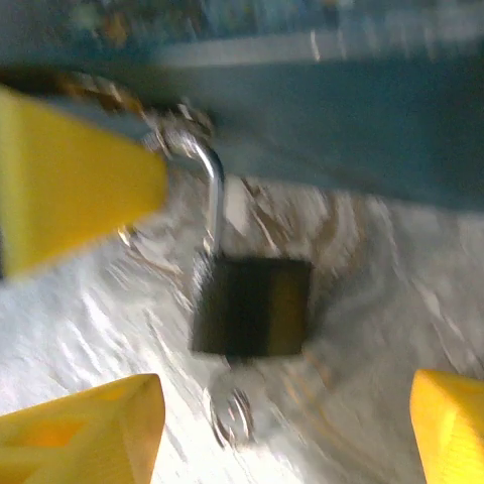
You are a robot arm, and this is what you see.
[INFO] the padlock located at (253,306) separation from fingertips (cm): 2
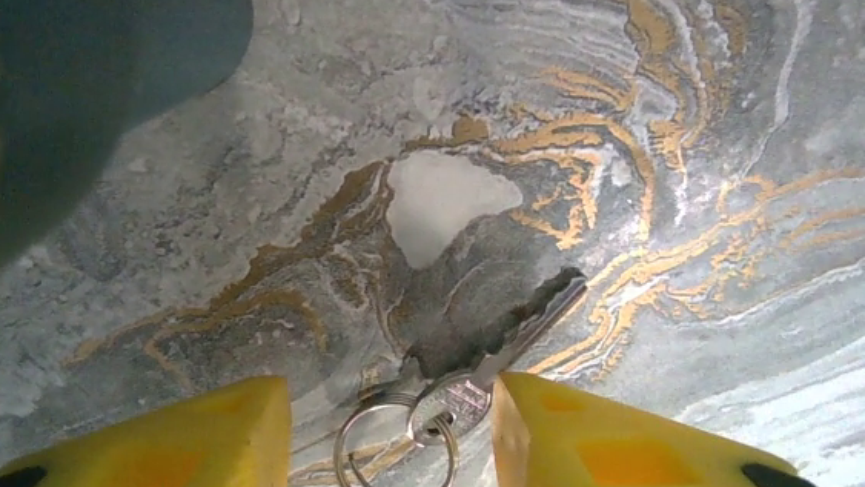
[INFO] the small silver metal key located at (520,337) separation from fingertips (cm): 3
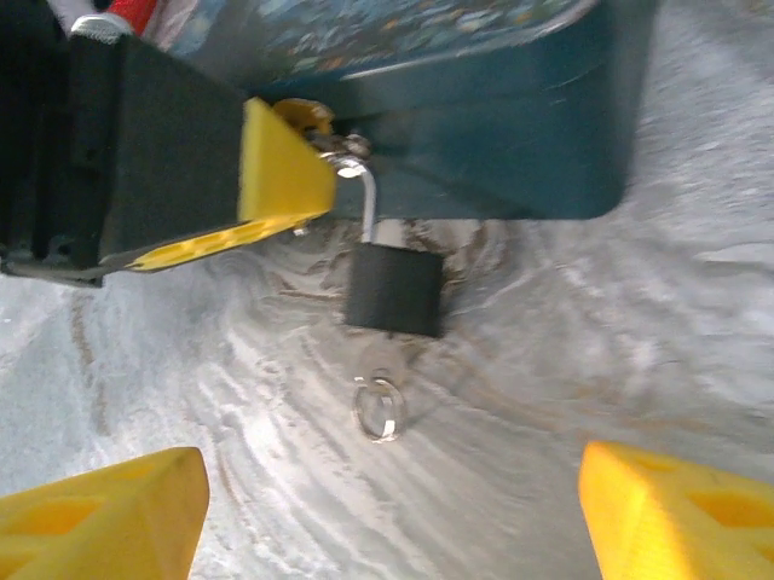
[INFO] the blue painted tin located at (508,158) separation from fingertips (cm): 9
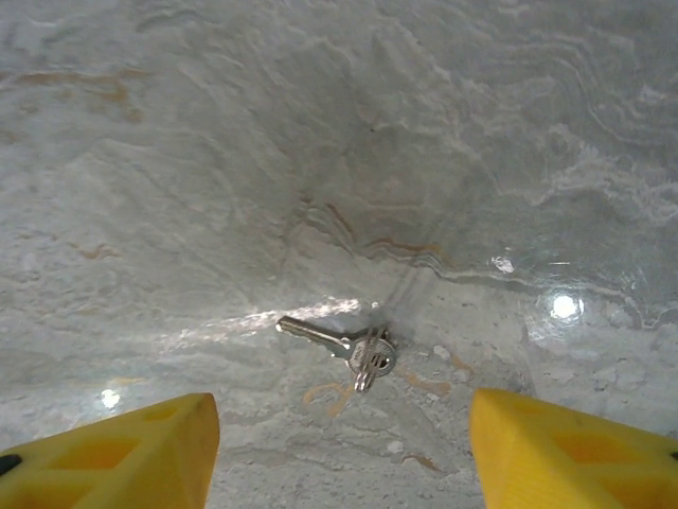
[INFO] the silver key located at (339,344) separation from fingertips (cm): 4
